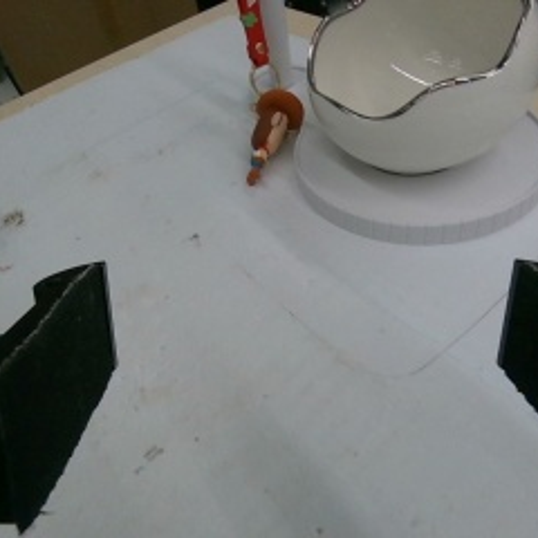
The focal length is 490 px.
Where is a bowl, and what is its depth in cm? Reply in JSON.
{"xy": [424, 66], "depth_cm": 33.2}
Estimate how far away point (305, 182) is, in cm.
32.3
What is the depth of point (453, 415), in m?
0.216
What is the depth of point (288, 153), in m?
0.372
